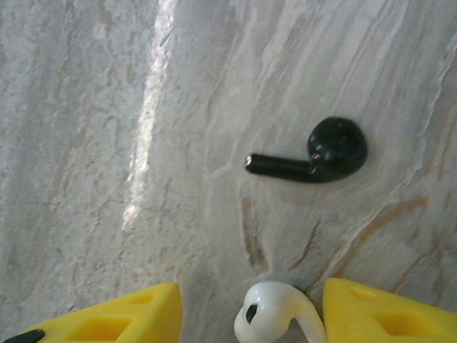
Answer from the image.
Which of the black earbud at column 320, row 156 or the white earbud at column 268, row 315 sits with a smaller gap to the image's upper border?
the black earbud
If your eyes travel up the frame, which of the white earbud at column 268, row 315 or the black earbud at column 320, row 156 is the final one they meet?
the black earbud
